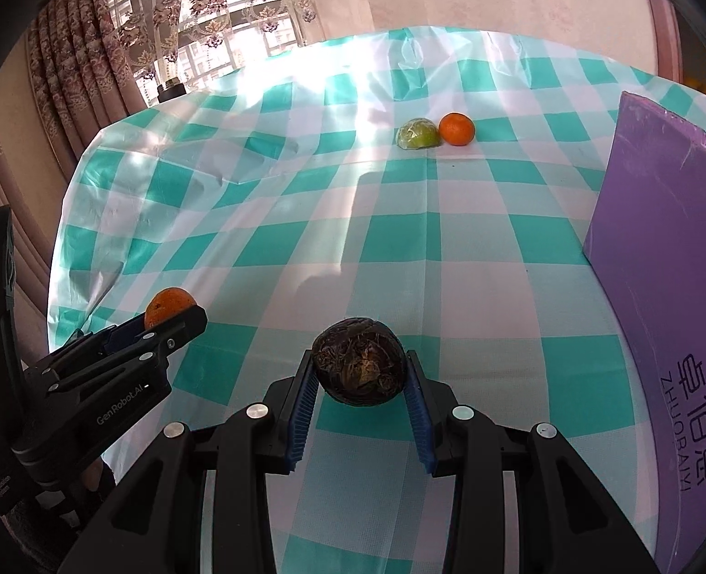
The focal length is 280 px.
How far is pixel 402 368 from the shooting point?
106 mm

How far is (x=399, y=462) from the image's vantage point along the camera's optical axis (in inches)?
4.13

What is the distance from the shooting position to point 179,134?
319mm

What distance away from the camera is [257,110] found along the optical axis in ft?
1.314

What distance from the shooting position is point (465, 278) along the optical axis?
0.539ft

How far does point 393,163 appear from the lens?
0.294m

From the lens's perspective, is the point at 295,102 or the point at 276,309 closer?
the point at 276,309

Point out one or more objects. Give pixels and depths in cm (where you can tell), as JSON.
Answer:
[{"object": "purple box", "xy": [660, 278]}, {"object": "dark brown wrinkled fruit", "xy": [358, 361], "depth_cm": 10.2}]

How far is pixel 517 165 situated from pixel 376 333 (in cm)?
26.2

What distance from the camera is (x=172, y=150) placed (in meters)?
0.294

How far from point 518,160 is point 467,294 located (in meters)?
0.211

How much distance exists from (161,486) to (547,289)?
197 mm

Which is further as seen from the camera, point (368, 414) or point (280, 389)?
point (368, 414)

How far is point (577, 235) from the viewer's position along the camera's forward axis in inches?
6.51

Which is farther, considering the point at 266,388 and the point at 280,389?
the point at 266,388

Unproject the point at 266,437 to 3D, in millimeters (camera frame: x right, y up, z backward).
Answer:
(-24, -42, -69)

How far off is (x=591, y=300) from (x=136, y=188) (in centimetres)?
47.9

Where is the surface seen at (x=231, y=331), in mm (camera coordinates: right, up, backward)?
(-84, -30, -180)
